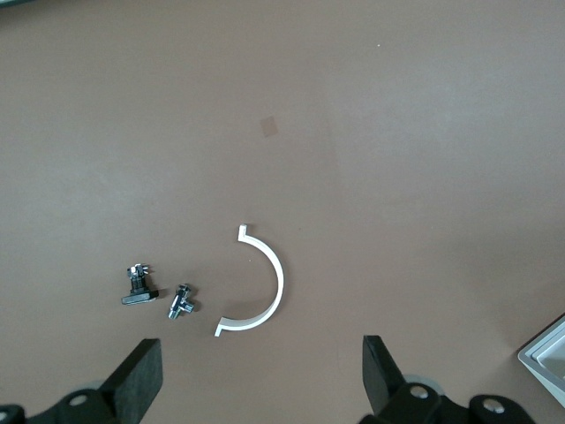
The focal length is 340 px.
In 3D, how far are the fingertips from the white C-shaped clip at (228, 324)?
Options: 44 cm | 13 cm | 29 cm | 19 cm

44 cm

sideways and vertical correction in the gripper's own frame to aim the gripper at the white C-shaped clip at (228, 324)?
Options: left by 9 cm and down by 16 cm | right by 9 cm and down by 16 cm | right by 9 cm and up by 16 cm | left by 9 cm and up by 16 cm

left by 9 cm and down by 16 cm

